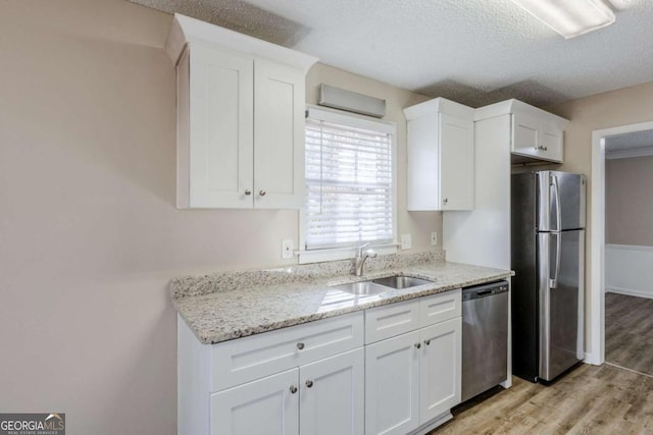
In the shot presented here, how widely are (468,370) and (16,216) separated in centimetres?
270

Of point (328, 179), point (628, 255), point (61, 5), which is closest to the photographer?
point (61, 5)

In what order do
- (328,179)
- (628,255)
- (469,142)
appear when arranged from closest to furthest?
(328,179) < (469,142) < (628,255)

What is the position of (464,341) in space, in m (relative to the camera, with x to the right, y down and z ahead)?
(0.94, 0.84, 2.28)

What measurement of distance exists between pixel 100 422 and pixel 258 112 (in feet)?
5.67

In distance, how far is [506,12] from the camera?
177cm

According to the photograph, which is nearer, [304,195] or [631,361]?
[304,195]

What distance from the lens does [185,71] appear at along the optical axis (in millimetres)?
1676

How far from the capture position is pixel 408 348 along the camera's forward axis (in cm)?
196

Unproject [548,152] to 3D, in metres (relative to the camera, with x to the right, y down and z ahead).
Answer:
(1.99, -0.59, 3.01)

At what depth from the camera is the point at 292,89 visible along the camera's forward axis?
1.89 meters

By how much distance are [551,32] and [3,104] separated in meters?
2.81

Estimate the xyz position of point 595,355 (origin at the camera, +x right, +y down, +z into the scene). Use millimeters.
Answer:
(2405, 1232, 3006)

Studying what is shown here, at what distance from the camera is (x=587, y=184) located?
3.01m

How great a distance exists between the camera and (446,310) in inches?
85.3

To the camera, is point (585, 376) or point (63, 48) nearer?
point (63, 48)

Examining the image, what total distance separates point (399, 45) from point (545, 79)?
1.41 meters

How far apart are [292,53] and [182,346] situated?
1671 millimetres

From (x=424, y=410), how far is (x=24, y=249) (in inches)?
89.0

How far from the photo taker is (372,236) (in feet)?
8.74

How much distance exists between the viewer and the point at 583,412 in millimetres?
2305

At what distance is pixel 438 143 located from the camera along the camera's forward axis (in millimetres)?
2654

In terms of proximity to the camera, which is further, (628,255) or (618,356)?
(628,255)
